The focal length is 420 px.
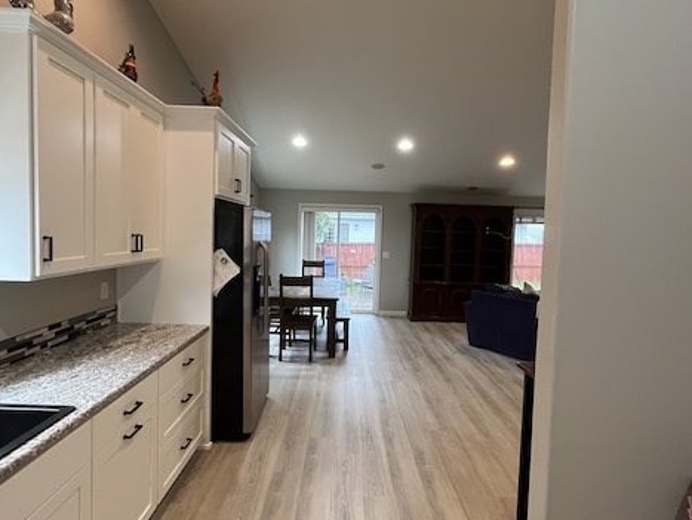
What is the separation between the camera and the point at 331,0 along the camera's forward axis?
3383 mm

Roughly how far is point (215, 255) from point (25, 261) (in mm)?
1299

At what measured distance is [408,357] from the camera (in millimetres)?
5321

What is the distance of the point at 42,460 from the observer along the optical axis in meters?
1.32

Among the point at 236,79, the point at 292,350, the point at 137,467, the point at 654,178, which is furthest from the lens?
the point at 292,350

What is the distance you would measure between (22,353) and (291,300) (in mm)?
3120

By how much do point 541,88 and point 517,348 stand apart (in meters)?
3.05

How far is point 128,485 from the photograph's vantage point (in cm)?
188

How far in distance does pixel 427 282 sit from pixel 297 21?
5.02m

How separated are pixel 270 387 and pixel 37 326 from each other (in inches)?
92.6

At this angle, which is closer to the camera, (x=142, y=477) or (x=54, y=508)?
(x=54, y=508)

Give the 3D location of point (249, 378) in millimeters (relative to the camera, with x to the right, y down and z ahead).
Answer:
(-695, 854, 3098)

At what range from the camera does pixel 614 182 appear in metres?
1.33

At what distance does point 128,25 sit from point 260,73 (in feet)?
5.18

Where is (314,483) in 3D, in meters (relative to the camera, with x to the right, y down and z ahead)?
(-0.19, 1.35, 2.59)

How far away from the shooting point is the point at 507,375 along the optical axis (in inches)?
185

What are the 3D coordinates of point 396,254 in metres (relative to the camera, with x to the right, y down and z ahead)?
(0.97, -0.12, 8.10)

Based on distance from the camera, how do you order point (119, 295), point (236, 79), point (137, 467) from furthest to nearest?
point (236, 79) > point (119, 295) > point (137, 467)

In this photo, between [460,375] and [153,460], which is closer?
[153,460]

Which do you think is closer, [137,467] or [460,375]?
[137,467]

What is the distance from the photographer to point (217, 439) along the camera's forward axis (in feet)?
10.1

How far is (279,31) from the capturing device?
12.4 ft

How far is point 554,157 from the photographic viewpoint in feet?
4.55
